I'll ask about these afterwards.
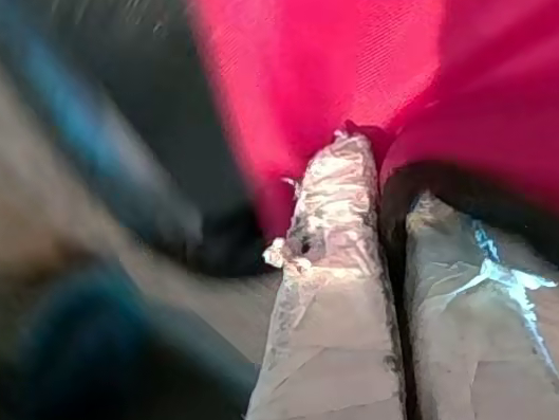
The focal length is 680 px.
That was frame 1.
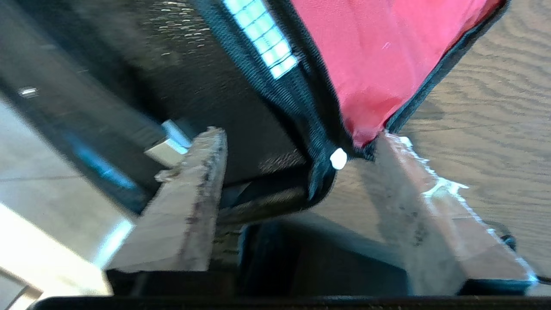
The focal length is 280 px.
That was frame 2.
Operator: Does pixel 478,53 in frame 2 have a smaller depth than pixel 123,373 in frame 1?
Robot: yes
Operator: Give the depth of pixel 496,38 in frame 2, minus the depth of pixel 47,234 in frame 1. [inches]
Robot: -13.2 in
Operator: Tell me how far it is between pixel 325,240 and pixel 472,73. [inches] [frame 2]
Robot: about 12.5 in
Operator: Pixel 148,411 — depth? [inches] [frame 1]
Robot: about 18.4 in
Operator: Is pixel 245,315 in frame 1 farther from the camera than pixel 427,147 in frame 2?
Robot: yes
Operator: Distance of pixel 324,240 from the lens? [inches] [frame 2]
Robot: about 17.9 in
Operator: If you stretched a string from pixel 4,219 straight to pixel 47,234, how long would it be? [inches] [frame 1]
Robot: about 1.6 in
